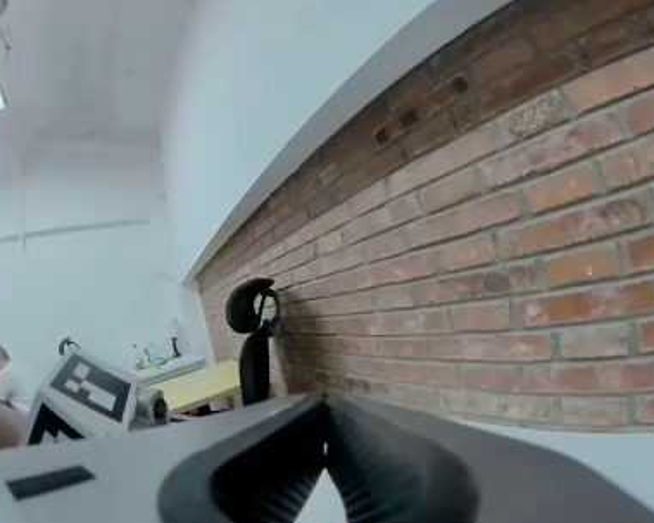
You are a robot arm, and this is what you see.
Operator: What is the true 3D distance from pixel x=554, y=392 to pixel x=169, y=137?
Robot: About 2.516 m
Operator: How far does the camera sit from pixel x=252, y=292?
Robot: About 0.771 m
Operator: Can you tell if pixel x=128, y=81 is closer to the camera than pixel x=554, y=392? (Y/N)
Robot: N
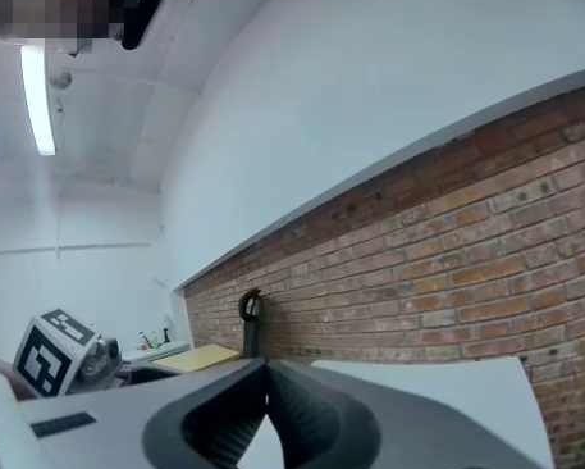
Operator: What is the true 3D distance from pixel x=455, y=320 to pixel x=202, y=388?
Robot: About 0.710 m
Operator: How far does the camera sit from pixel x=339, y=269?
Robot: About 0.770 m
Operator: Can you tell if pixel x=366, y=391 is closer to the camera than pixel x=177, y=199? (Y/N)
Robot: Y
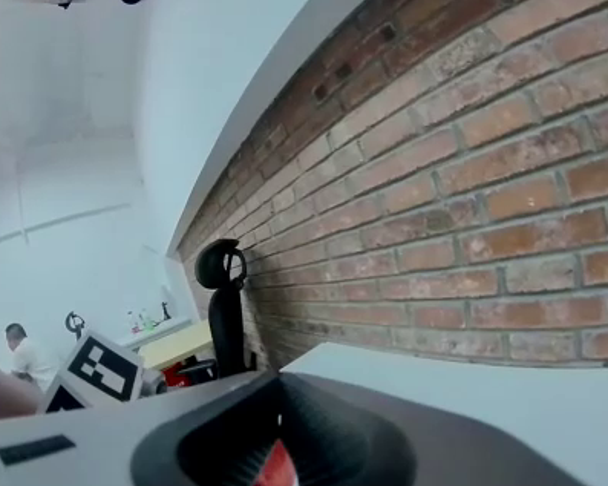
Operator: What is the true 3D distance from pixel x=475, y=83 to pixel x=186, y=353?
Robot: About 1.321 m
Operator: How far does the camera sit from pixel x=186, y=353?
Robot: About 0.963 m
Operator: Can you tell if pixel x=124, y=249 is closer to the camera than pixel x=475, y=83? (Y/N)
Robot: N
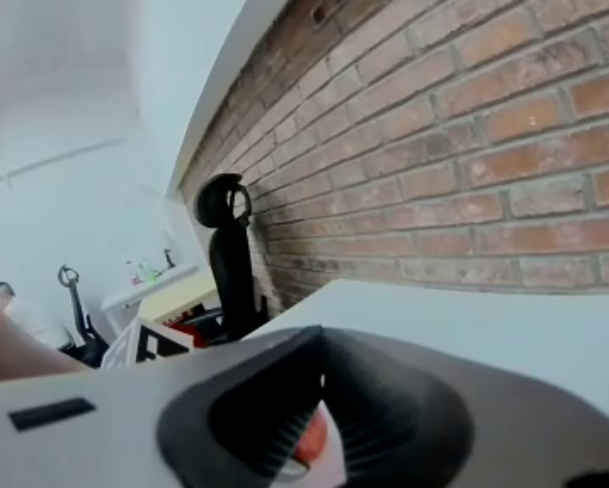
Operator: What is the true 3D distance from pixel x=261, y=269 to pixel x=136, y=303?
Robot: About 1.131 m
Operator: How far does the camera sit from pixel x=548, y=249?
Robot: About 0.276 m
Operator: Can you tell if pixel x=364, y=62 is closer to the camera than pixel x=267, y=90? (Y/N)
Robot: Y
